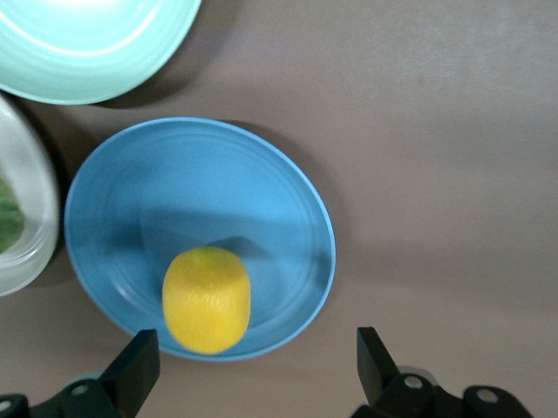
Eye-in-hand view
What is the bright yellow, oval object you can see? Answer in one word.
Lemon
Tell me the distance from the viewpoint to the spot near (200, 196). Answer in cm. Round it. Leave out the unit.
25
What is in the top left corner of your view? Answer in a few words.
A mint-green plate
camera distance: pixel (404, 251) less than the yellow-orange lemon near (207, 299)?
nope
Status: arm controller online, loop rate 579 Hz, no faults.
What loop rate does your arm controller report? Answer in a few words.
579 Hz
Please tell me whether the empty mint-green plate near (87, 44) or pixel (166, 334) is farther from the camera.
pixel (166, 334)
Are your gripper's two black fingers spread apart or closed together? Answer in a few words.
Spread apart
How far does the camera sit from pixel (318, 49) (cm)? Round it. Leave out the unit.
21
